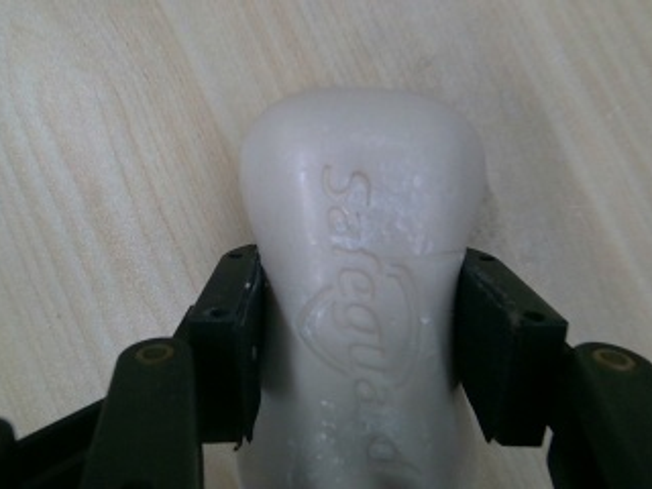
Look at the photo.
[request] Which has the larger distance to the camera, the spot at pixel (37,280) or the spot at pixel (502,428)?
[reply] The spot at pixel (37,280), by depth.
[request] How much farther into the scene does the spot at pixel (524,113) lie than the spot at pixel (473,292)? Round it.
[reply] 4 centimeters behind.
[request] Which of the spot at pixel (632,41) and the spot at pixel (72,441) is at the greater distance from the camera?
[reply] The spot at pixel (632,41) is farther.
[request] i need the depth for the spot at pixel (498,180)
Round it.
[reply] Roughly 12 centimeters from the viewpoint.
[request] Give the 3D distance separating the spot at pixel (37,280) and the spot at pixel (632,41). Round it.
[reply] Around 17 centimeters, point to point.
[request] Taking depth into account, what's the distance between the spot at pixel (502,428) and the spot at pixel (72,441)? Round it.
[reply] Roughly 7 centimeters.
